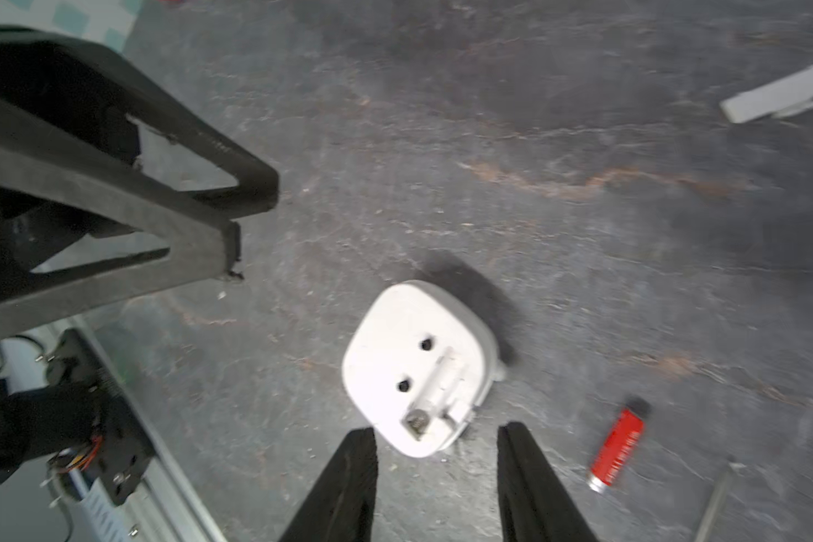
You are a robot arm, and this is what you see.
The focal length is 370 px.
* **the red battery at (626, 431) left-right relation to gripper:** right
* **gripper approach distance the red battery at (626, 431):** 8.6 centimetres
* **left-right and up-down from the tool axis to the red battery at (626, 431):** 10.9 centimetres to the right, 9.9 centimetres down
